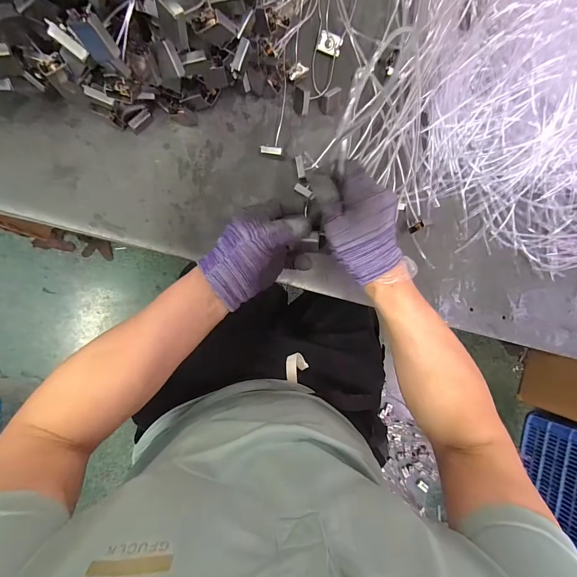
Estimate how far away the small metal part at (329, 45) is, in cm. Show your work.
Endpoints: (318, 38), (341, 46)
Real size ≈ 3.9 cm
Size in the image = √((341 − 318)² + (46 − 38)²) = 24 px
Focal length ≈ 310 px
Depth = focal length × real size / size in the image = 310 × 3.9 / 24 = 50.4 cm
